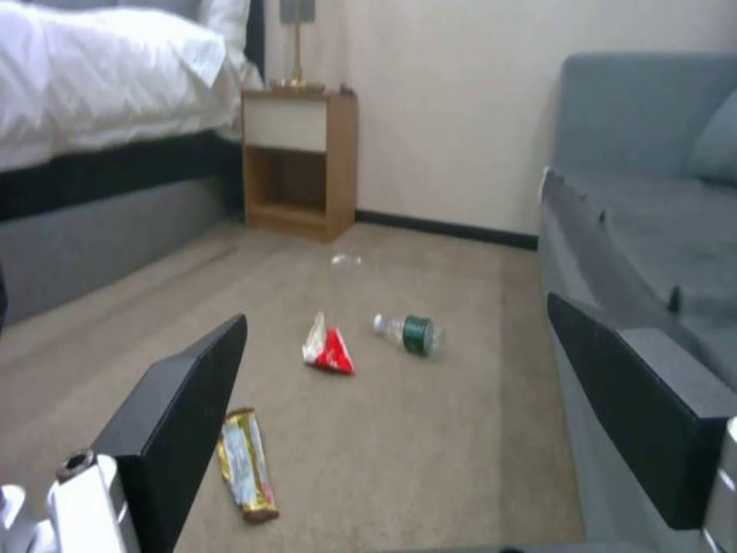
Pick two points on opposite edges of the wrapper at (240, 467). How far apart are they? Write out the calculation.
Physical size ≈ 6.6 cm
Edges: (221, 472), (265, 462)
Apparent size = √((265 − 221)² + (472 − 462)²) = 45 px
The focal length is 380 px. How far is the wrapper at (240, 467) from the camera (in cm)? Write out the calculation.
Distance = focal length × physical size / apparent size = 380 × 6.6 / 45 = 55.7 cm
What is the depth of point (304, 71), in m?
1.764
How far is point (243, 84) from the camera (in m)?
1.642
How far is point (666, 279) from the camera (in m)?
0.352
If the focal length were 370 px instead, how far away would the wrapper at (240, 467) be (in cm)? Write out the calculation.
Distance = focal length × physical size / apparent size = 370 × 6.6 / 45 = 54.3 cm
